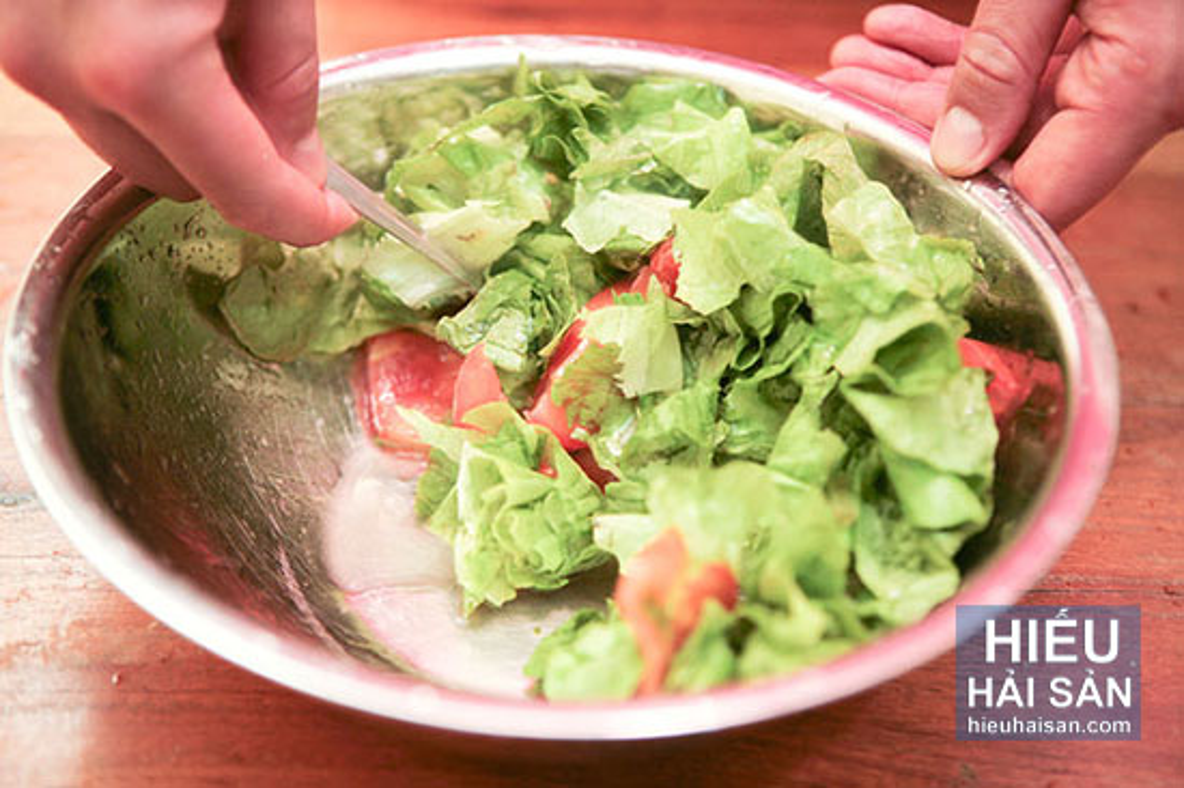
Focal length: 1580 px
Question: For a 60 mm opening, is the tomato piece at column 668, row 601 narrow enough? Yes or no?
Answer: yes

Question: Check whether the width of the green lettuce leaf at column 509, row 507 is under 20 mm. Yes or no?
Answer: no

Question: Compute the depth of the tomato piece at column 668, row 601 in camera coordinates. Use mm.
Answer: 351

